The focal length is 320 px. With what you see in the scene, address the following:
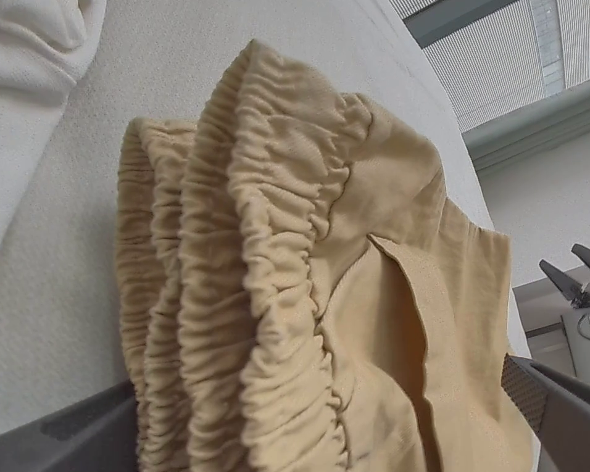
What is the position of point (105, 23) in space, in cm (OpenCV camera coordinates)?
(-6.7, -6.9, 8.7)

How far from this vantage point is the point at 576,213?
137.5 centimetres

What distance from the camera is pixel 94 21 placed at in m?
0.08

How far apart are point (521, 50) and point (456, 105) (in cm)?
43.1

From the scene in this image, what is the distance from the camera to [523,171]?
5.306 ft

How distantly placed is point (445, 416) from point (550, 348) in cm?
247.3

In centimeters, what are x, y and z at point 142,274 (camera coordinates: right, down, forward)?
(-3.3, 0.9, 6.6)

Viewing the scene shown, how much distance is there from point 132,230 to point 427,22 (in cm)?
144.0

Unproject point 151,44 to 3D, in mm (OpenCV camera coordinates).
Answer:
(-55, -68, 101)

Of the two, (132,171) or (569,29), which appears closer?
(132,171)

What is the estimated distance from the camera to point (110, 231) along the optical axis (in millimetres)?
79

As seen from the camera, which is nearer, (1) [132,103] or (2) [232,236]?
(2) [232,236]

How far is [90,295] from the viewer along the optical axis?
7.1 centimetres

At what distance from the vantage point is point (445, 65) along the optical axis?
48.17 inches

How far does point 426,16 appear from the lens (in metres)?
1.06

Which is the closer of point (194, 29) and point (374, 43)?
point (194, 29)

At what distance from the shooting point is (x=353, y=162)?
73 millimetres

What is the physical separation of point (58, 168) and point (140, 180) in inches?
0.99

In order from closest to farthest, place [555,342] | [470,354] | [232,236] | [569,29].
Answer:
1. [232,236]
2. [470,354]
3. [569,29]
4. [555,342]

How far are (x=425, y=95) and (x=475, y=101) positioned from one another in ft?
3.75

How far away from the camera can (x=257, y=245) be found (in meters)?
0.05

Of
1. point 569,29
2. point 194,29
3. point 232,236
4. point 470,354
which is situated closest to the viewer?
point 232,236

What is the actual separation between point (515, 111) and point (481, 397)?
173.6 cm
